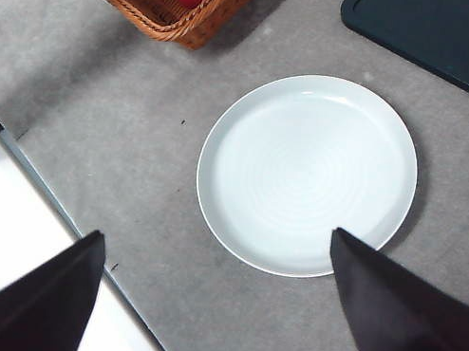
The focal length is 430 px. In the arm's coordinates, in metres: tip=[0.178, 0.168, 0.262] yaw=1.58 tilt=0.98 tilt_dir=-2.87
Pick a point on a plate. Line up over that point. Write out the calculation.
Plate: at (307, 175)
Going straight down, the gripper lands at: (332, 345)
Error right in the picture: about -0.002 m
Error up in the picture: about 0.134 m
Picture right, in the arm's axes = (cos(yaw), sin(yaw)) = (cos(1.58), sin(1.58)) = (-0.009, 1.000)
Picture up, in the arm's axes = (-sin(yaw), cos(yaw)) = (-1.000, -0.009)
Move = error right * picture right + error up * picture up = -0.002 * (-0.009, 1.000) + 0.134 * (-1.000, -0.009) = (-0.134, -0.003) m
Target = tip + move = (0.178, 0.168) + (-0.134, -0.003) = (0.044, 0.165) m
Length of the move = sqrt((-0.134)^2 + (-0.003)^2) = 0.134 m
Lined up to begin with (within 0.02 m)? 0.134 >= 0.02, so no
